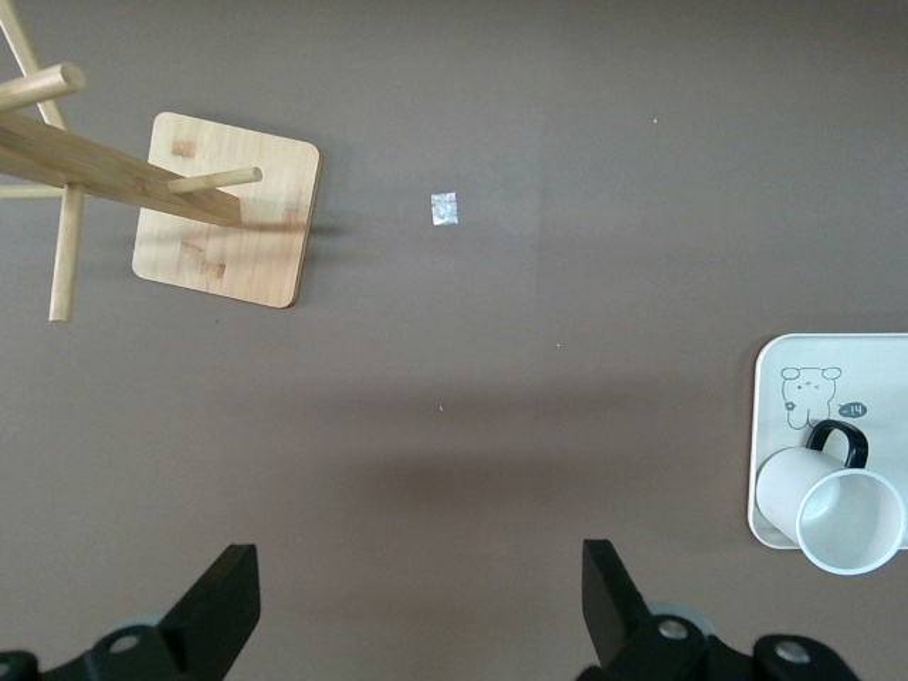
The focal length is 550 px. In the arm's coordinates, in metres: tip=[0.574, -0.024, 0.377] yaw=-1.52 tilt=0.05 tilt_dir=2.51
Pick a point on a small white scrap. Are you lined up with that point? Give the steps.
Small white scrap: at (443, 210)
Going straight down, the gripper lands at: (459, 361)
Gap right in the picture ≈ -0.013 m
Gap up in the picture ≈ 0.147 m
Picture right, in the arm's axes = (cos(yaw), sin(yaw)) = (cos(-1.52), sin(-1.52)) = (0.051, -0.999)
Picture up, in the arm's axes = (-sin(yaw), cos(yaw)) = (0.999, 0.051)
Move = gap right * picture right + gap up * picture up = -0.013 * (0.051, -0.999) + 0.147 * (0.999, 0.051) = (0.146, 0.020) m
New position = tip + move = (0.574, -0.024) + (0.146, 0.020) = (0.720, -0.004) m
Length of the move = sqrt(0.146^2 + 0.020^2) = 0.147 m
Lined up (within 0.02 m)? 0.147 >= 0.02, so no
